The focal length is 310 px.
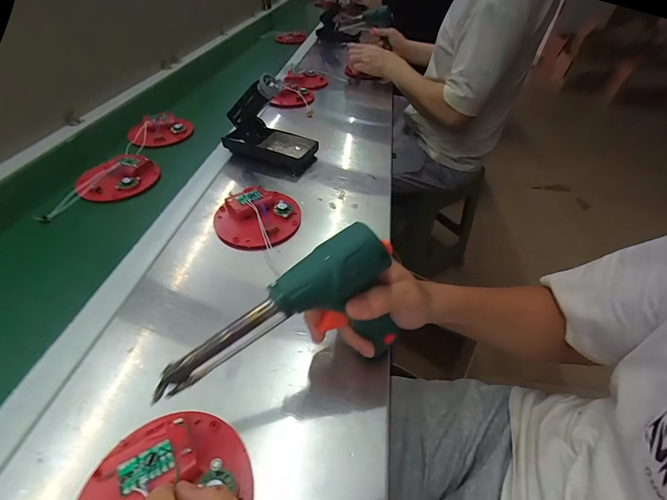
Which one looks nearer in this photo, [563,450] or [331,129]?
[563,450]

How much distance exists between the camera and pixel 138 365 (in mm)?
302

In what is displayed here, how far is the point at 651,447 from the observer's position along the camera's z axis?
0.23 metres

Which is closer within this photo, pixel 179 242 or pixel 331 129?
pixel 179 242

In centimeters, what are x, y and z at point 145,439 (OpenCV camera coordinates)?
(-14.3, 14.5, 23.8)

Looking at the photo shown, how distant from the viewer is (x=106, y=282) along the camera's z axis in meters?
0.37

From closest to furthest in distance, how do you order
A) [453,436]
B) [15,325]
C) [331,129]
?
[453,436] → [15,325] → [331,129]

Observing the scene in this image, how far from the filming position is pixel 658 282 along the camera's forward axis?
10.64 inches

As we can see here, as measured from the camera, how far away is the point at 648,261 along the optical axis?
0.29 meters

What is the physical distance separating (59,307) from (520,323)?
0.66 metres

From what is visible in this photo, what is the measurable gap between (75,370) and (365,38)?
1.43 meters

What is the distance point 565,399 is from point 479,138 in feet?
2.23

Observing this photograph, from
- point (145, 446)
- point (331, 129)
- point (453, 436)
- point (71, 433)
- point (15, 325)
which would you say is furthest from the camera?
point (331, 129)

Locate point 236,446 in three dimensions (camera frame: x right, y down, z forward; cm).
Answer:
(-7.9, 16.1, 25.6)

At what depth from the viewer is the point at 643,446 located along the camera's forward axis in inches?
9.21

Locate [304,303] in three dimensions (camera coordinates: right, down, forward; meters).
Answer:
(-0.020, 0.037, 0.218)

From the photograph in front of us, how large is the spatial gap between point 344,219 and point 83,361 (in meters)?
0.34

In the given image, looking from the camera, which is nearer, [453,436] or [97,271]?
[453,436]

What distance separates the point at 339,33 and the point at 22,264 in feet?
4.25

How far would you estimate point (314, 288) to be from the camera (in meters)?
0.21

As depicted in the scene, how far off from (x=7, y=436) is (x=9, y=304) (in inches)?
11.70

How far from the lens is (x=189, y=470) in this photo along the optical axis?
227 mm

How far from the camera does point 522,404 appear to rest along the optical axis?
388 millimetres
